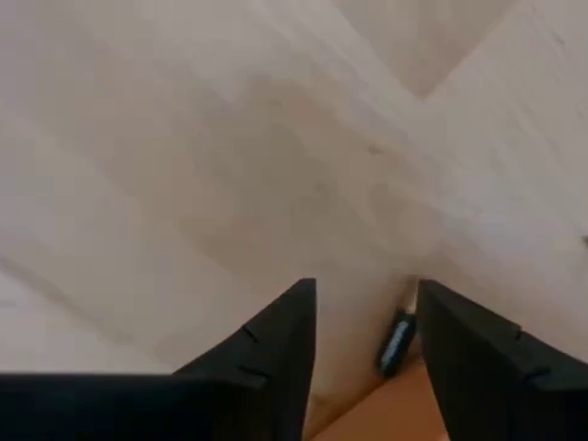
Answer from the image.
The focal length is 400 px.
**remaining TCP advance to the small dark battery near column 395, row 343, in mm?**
Estimated 42 millimetres.

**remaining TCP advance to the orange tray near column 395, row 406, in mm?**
Estimated 25 millimetres.

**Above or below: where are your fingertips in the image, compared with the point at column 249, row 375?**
In the image, the fingertips are above the point at column 249, row 375.

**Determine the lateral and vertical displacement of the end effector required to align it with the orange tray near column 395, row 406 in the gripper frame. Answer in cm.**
To line the gripper up with the orange tray near column 395, row 406 in its own frame, it should move 1.4 centimetres to the right and 6.7 centimetres down.

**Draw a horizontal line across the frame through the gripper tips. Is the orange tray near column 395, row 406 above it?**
No.

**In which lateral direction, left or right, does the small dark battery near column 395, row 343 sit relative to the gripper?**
Going by the photo, right.

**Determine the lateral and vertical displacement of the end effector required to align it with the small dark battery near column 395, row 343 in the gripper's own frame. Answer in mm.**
The gripper should go 15 millimetres to the right and 50 millimetres down.

